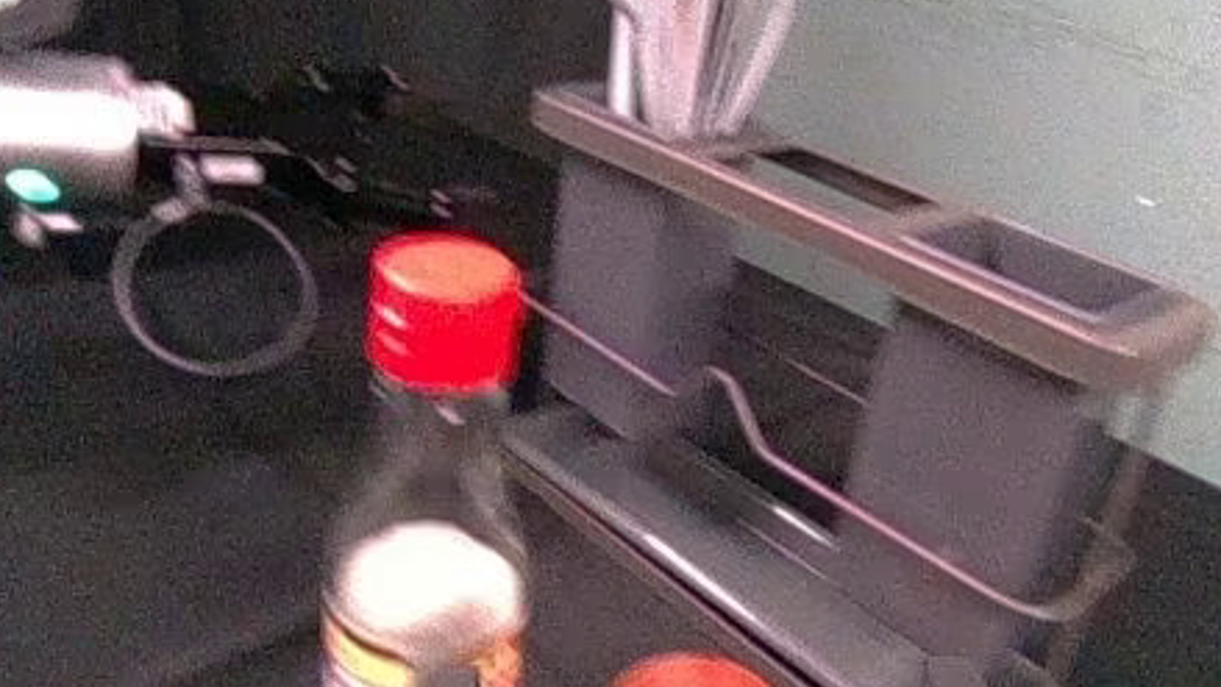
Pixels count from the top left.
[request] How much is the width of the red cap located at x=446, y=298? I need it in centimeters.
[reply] Around 3.1 centimeters
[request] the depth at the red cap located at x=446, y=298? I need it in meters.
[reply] Around 0.218 meters
